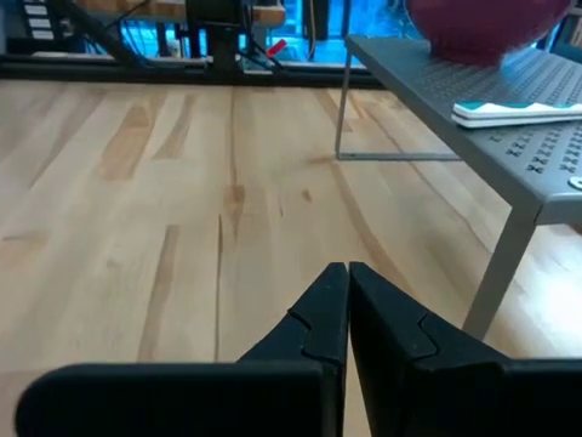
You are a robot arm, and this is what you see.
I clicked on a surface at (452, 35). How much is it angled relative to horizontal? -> 49°
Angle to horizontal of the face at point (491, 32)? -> 51°
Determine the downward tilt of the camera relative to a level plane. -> 34°
